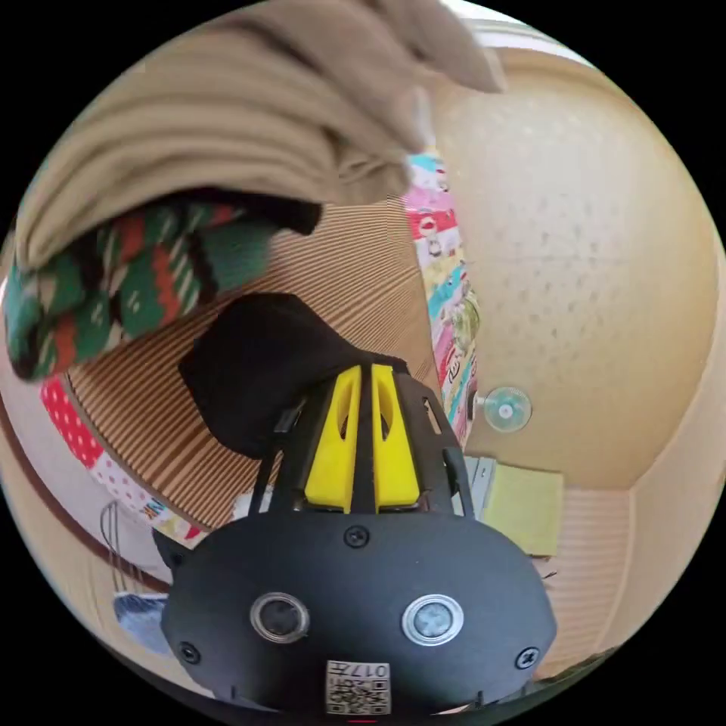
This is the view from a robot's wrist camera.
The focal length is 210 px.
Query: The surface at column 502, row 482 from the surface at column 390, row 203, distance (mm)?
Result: Straight line: 3042 mm.
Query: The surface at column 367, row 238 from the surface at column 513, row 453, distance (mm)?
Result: Straight line: 2878 mm.
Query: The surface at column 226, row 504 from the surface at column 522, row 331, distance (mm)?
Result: Straight line: 1893 mm.
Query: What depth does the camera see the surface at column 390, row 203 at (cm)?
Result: I'd say 61.0 cm.
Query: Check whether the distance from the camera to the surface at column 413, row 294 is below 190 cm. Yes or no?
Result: yes
